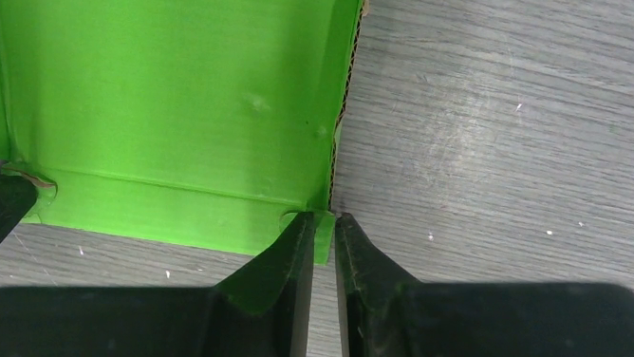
- hand lateral shift for the paper box at (160,91): left 53 millimeters
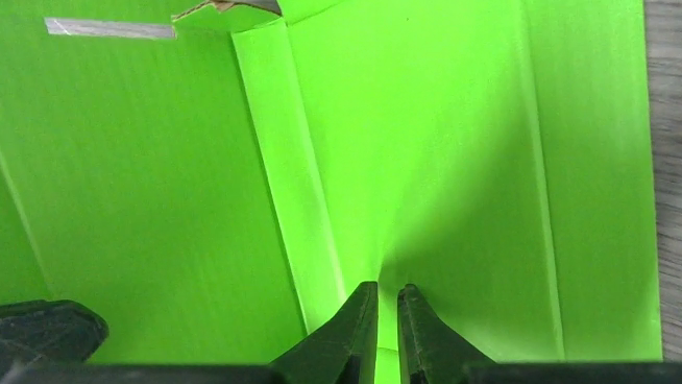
- hand lateral shift for the paper box at (428,140): right 12 millimeters
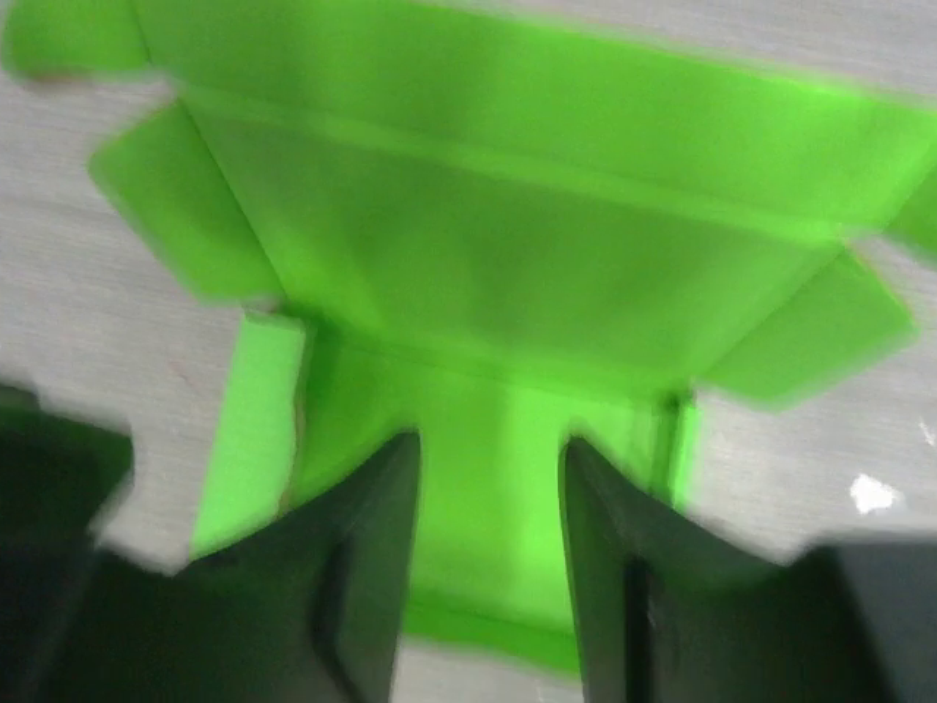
- hand lateral shift for the box at (529,293): right 10 millimeters
